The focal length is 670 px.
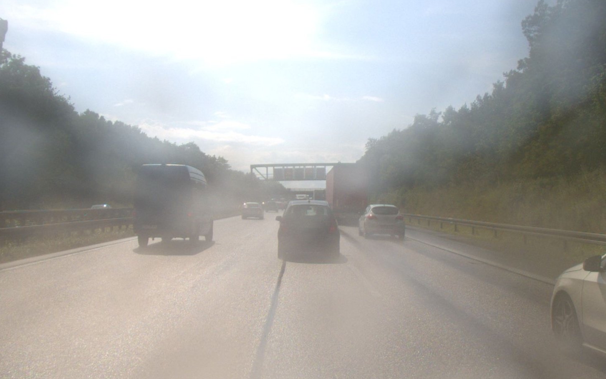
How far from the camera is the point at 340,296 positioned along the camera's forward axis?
11.0m

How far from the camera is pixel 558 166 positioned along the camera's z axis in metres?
38.7

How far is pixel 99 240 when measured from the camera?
24.4 m

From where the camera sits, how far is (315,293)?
37.5 ft

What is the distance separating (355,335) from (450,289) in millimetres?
4560

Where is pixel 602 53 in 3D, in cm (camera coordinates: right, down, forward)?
(1778, -770, 3979)

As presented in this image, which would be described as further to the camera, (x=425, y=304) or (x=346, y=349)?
(x=425, y=304)

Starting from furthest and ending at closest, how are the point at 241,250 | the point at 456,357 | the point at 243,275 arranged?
1. the point at 241,250
2. the point at 243,275
3. the point at 456,357

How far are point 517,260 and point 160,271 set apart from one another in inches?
385

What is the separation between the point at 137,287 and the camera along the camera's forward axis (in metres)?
12.0

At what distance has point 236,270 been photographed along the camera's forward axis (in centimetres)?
1542

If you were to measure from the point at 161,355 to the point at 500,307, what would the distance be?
5.35m

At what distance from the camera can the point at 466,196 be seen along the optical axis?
174ft

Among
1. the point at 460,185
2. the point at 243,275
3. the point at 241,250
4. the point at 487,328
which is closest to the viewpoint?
the point at 487,328

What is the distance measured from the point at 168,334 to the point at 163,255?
1171 cm

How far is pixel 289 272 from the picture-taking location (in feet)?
48.7

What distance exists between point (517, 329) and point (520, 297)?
2986 millimetres

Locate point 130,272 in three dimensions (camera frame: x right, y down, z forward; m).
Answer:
(-3.75, 1.73, 14.73)

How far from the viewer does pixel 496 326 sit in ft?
27.6

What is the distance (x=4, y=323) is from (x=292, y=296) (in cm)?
437

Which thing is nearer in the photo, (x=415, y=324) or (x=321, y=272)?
(x=415, y=324)

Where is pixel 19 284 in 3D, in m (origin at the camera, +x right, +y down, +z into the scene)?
(-5.10, 1.63, 12.21)

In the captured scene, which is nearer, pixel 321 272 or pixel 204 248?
pixel 321 272
